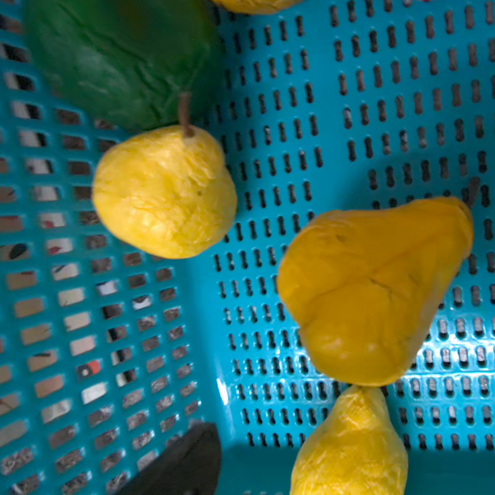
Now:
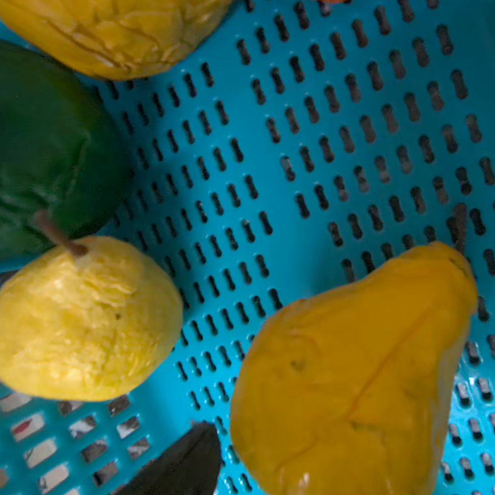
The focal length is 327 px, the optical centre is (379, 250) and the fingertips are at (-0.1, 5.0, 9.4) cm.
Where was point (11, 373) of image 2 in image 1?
[114, 212]
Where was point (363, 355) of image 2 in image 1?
[385, 247]
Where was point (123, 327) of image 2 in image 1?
[201, 203]
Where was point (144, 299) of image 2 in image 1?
[218, 188]
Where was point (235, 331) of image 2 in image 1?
[272, 239]
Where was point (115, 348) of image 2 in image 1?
[192, 217]
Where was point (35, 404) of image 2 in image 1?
[114, 248]
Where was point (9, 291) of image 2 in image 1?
[125, 150]
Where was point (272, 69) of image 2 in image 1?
[353, 36]
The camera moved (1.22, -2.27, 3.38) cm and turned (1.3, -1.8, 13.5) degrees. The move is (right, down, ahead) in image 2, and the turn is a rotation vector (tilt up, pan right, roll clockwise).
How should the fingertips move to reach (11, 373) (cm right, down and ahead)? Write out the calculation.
Match in image 1: (114, 212)
Lens distortion: small
With the camera's turn undone = (114, 212) rotated by (-1.3, 1.8, -13.5) degrees = (130, 280)
Disparity in x = 130 - 11 = 119 px
Pixels from centre = 130 - 379 = -249 px
Depth = (focal length * move right - pixels from centre * move ahead) / disparity = (327 * 1.22 - (-249) * 3.38) / 119 = (398.94 - (-841.62)) / 119 = 1240.56 / 119 = 10.4 cm
Right of the camera ≈ -11.8 cm
Down from the camera ≈ 3.7 cm
From the fingertips = (right, down, depth) - fingertips = (-11.8, 3.7, 10.4) - (-0.1, 5.0, 9.4) = (-11.7, -1.3, 1.0) cm
Between the fingers? no
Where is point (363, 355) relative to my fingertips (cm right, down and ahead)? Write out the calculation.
Match in image 1: (385, 247)
Lens distortion: small
With the camera's turn undone = (385, 247) rotated by (-1.3, 1.8, -13.5) degrees = (395, 252)
Disparity in y = 252 - 355 = -103 px
Pixels from centre = 252 - 250 = 2 px
Depth = (focal length * move down - pixels from centre * move ahead) / disparity = (327 * (-2.27) - 2 * 3.38) / (-103) = (-742.29 - 6.76) / (-103) = -749.05 / (-103) = 7.3 cm
Right of the camera = (x - centre x) * depth / focal length = (363 - 379) * 7.3 / 327 = -0.4 cm
Down from the camera = (y - centre y) * depth / focal length = (355 - 250) * 7.3 / 327 = 2.3 cm
From the fingertips = (right, down, depth) - fingertips = (-0.4, 2.3, 7.3) - (-0.1, 5.0, 9.4) = (-0.3, -2.7, -2.1) cm
Between the fingers? no
